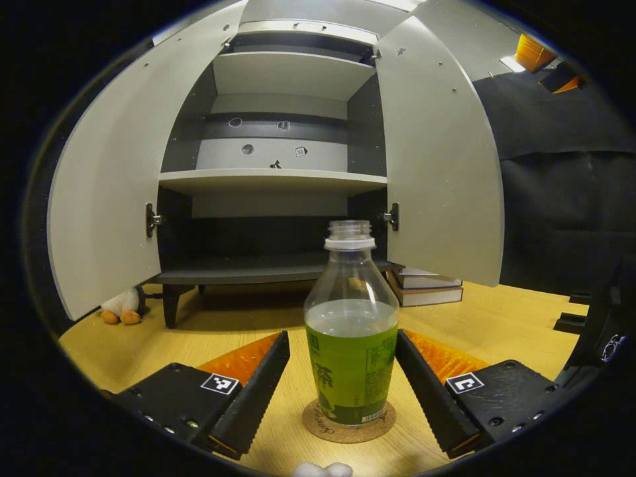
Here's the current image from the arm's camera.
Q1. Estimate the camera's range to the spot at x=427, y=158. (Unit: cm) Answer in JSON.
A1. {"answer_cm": 30.3}

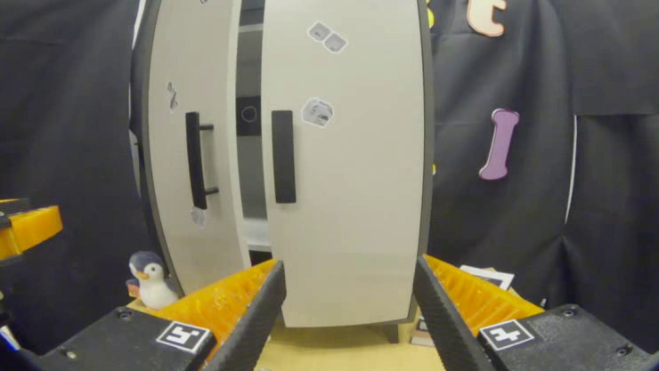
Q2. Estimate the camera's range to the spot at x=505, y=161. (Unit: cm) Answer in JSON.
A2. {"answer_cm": 92.0}

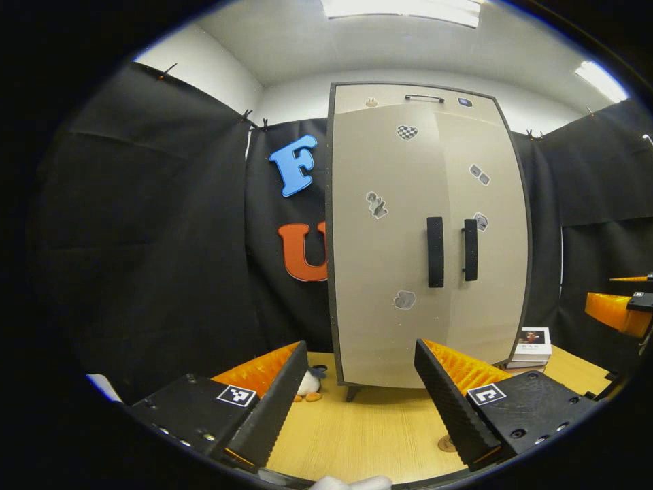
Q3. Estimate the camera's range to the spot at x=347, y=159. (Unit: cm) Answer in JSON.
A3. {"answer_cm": 45.8}

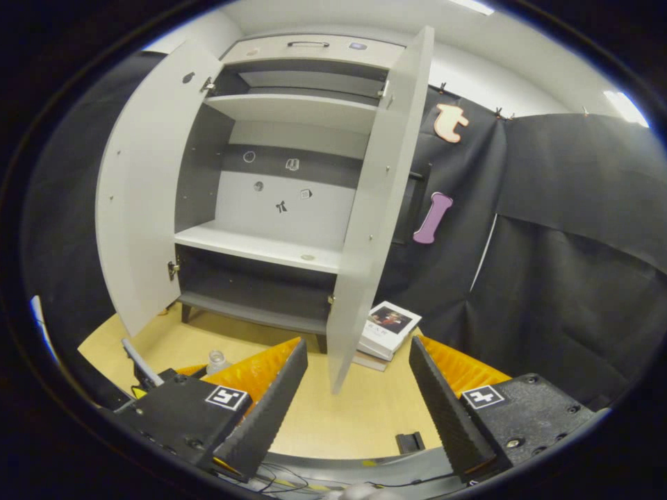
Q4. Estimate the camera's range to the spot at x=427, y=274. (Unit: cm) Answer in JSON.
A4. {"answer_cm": 109.1}

